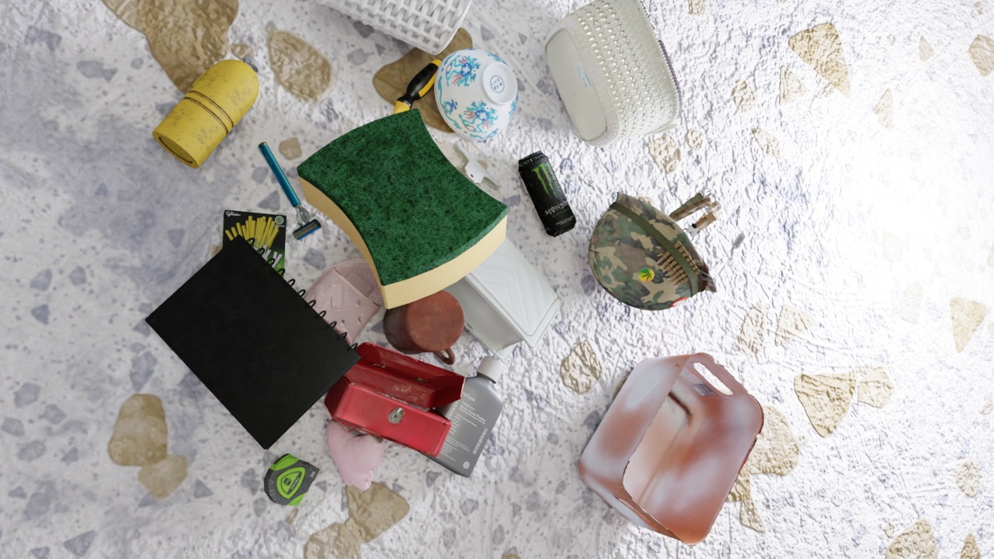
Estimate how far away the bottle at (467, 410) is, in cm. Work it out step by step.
Edge pixels: (496, 357), (443, 467)
Real size parallel to the image plane ≈ 18.1 cm
Size in the image = sqrt((496 - 443)^2 + (467 - 357)^2) = 122 px
Focal length ≈ 710 px
Depth = focal length * real size / size in the image = 710 * 18.1 / 122 = 105.3 cm
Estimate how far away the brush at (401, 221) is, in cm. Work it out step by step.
Edge pixels: (351, 130), (460, 279)
Real size parallel to the image plane ≈ 25.2 cm
Size in the image = sqrt((460 - 351)^2 + (279 - 130)^2) = 185 px
Depth = focal length * real size / size in the image = 710 * 25.2 / 185 = 96.7 cm
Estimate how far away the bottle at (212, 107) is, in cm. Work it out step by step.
Edge pixels: (248, 64), (171, 154)
Real size parallel to the image plane ≈ 15.9 cm
Size in the image = sqrt((248 - 171)^2 + (154 - 64)^2) = 118 px
Depth = focal length * real size / size in the image = 710 * 15.9 / 118 = 95.7 cm
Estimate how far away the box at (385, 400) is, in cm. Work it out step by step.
Edge pixels: (328, 390), (449, 432)
Real size parallel to the image plane ≈ 17.4 cm
Size in the image = sqrt((449 - 328)^2 + (432 - 390)^2) = 128 px
Depth = focal length * real size / size in the image = 710 * 17.4 / 128 = 96.5 cm
